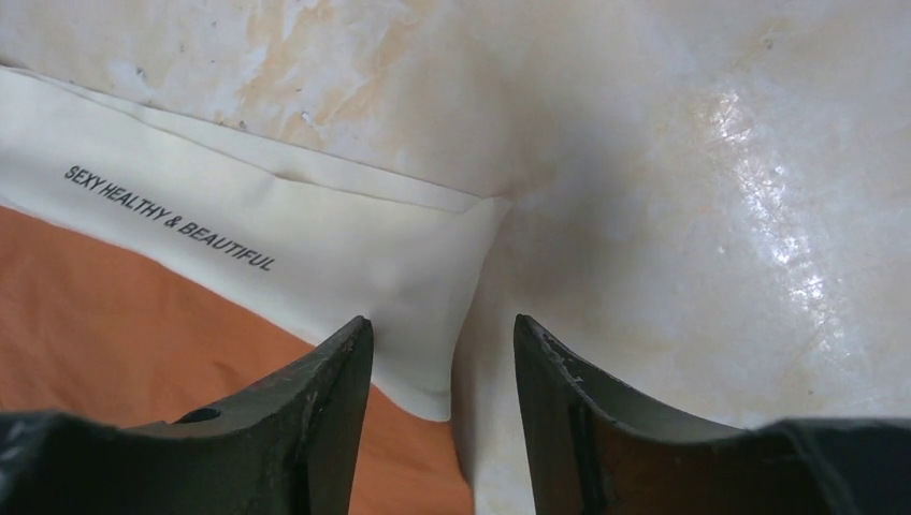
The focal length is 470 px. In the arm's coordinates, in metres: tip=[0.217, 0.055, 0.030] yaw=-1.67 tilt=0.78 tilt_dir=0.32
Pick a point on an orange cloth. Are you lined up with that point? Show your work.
Orange cloth: pixel (131, 348)
Spot straight below the gripper: (460, 312)
Gap right in the picture ≈ -0.176 m
Gap up in the picture ≈ -0.038 m
Picture right, in the arm's axes = (cos(yaw), sin(yaw)) = (cos(-1.67), sin(-1.67)) = (-0.099, -0.995)
Picture up, in the arm's axes = (-sin(yaw), cos(yaw)) = (0.995, -0.099)
Move = gap right * picture right + gap up * picture up = -0.176 * (-0.099, -0.995) + (-0.038) * (0.995, -0.099) = (-0.020, 0.179) m
Target = tip + move = (0.217, 0.055) + (-0.020, 0.179) = (0.197, 0.234) m
Distance to move = sqrt((-0.020)^2 + 0.179^2) = 0.180 m
Lined up (within 0.02 m)? 0.180 >= 0.02, so no
